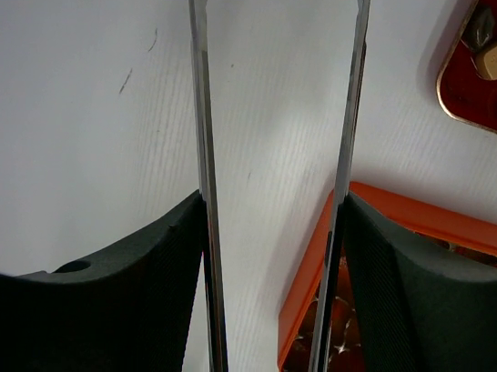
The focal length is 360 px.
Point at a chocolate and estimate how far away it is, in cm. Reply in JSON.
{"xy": [477, 35], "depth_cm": 26.0}
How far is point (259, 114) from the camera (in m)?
0.29
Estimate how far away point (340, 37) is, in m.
0.27
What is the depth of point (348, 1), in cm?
26.6
